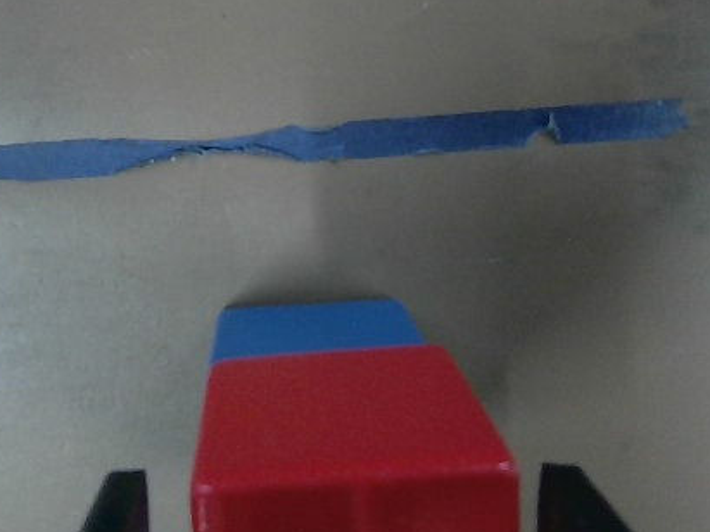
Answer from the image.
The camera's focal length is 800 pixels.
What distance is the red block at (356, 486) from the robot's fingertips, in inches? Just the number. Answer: 1.6
